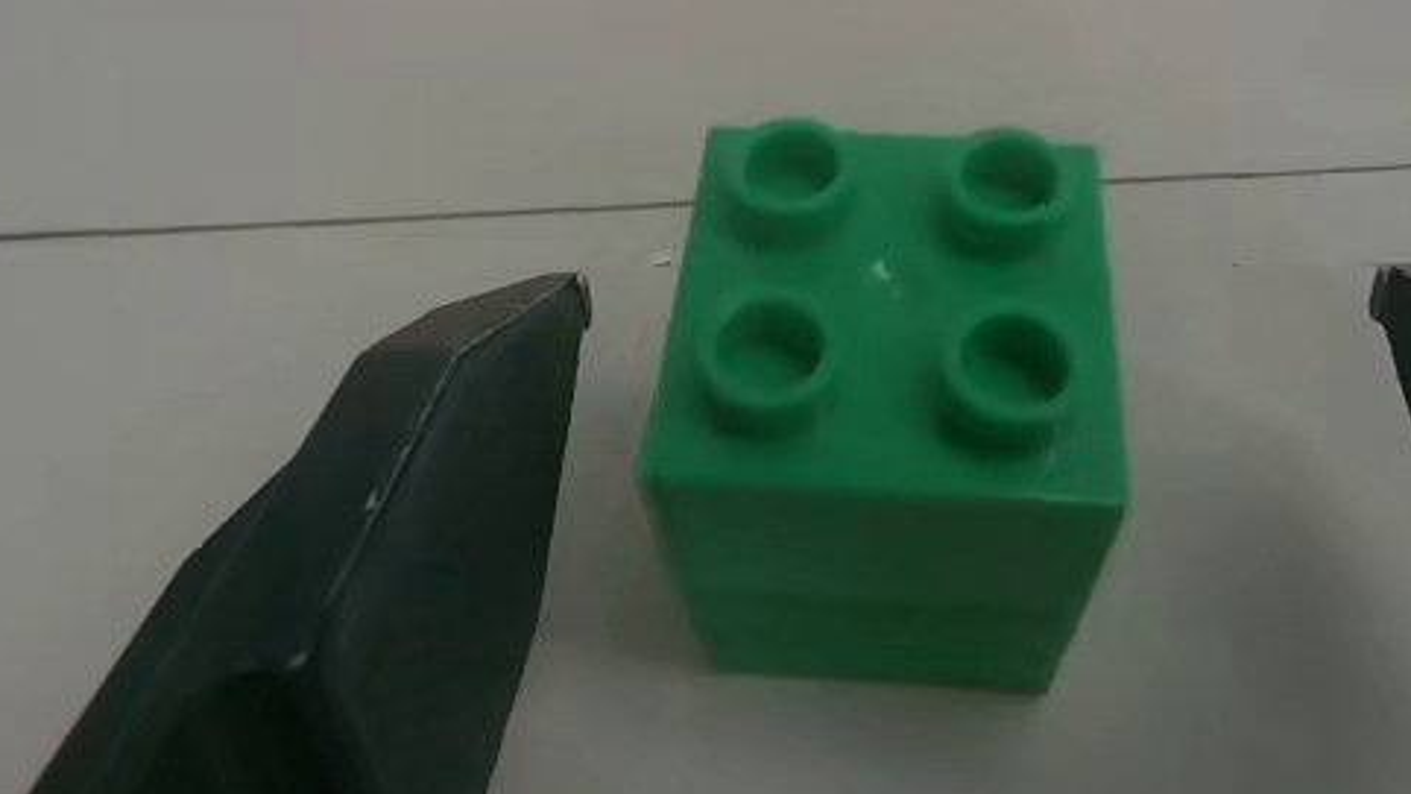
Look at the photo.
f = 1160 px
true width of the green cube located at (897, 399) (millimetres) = 32
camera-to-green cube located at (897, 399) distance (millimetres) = 79
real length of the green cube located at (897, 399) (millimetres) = 46
